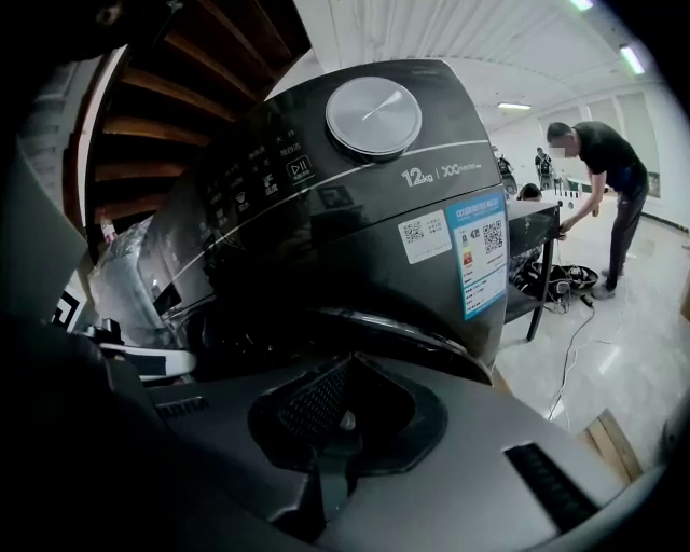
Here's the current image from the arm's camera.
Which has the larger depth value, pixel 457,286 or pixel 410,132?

pixel 457,286

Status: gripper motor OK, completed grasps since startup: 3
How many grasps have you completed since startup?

3 grasps.

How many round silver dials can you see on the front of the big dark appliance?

Just one.

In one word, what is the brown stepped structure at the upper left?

Staircase

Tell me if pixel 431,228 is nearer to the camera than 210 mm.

Yep.

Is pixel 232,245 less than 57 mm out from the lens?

Nope.

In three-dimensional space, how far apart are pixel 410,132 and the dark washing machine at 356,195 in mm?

56

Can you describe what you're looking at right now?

I see a dark washing machine up close in a bright white room, with a wooden staircase behind it and a person in dark clothes leaning over a table on the right.

